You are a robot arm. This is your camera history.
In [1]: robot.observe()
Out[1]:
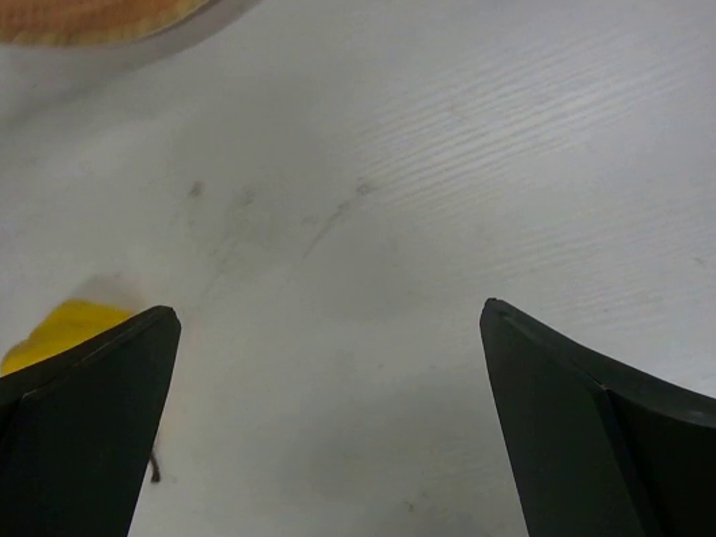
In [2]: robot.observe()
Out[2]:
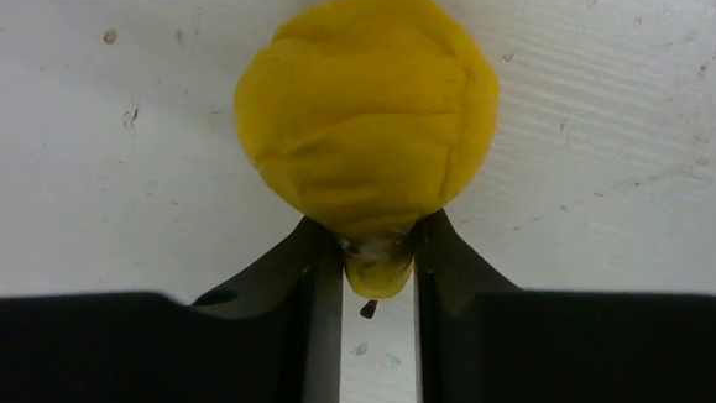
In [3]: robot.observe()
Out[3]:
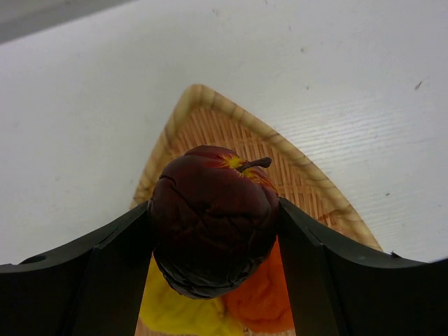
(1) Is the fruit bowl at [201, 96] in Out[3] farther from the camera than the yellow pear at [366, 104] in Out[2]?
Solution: Yep
